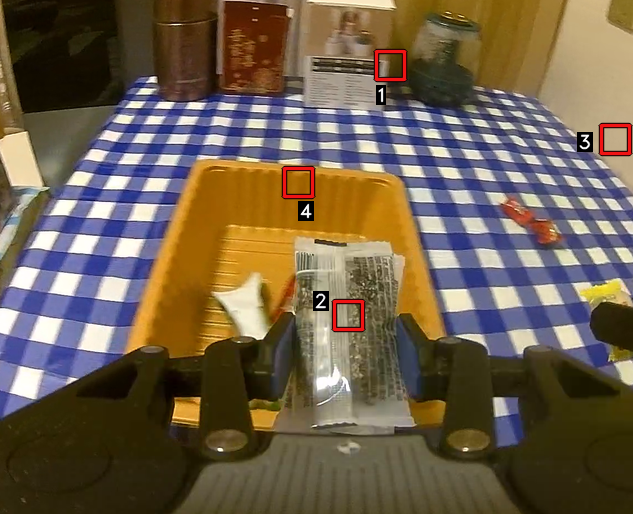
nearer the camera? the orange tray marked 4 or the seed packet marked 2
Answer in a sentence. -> The seed packet is closest.
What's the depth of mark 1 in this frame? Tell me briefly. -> Estimated at 29.0 in.
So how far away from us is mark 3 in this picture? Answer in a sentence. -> It's roughly 22.6 in from the lens.
